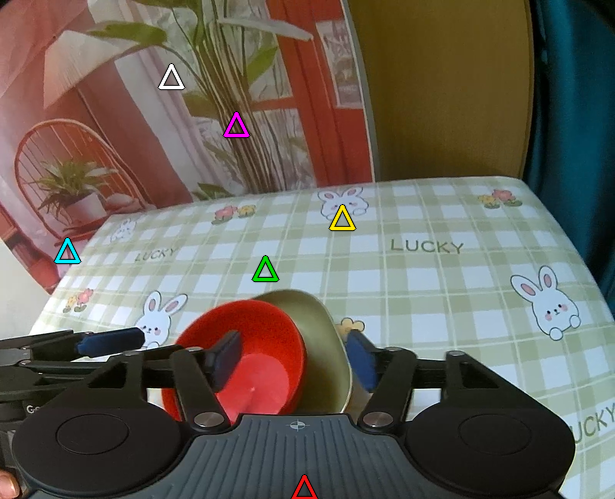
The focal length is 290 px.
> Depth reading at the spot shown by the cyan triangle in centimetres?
72.8 centimeters
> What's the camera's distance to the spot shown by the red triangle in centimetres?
3.8 centimeters
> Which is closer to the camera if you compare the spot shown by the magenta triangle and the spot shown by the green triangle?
The spot shown by the green triangle
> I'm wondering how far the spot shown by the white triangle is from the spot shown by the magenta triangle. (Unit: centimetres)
15.1 centimeters
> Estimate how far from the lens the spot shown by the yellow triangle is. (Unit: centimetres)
39.7 centimeters
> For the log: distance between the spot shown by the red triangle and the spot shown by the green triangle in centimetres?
32.6 centimeters
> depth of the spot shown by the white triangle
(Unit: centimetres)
37.0 centimeters
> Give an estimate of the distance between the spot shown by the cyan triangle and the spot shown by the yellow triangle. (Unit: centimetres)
88.3 centimeters
